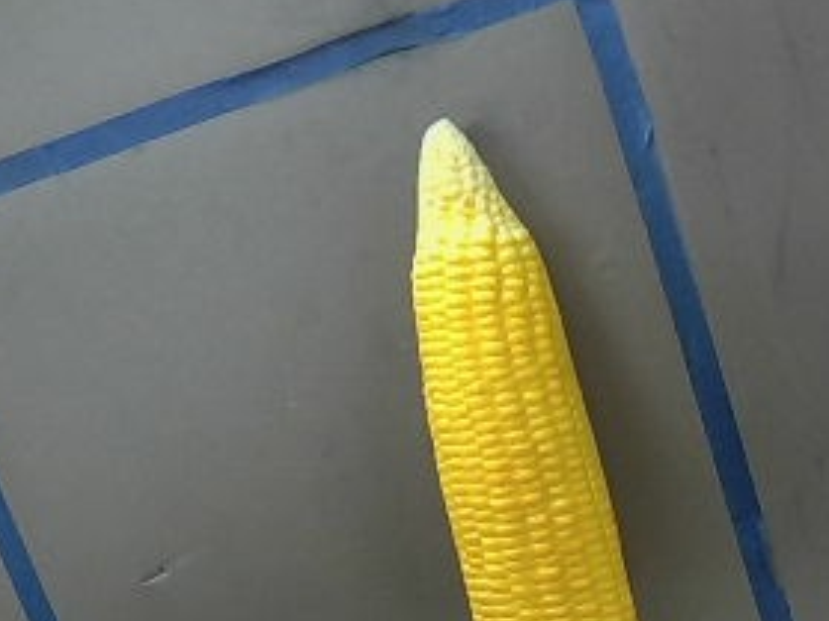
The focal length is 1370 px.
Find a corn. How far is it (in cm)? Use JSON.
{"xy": [521, 479], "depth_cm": 39.3}
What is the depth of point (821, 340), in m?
0.419
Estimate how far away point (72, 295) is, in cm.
44.2
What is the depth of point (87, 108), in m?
0.424
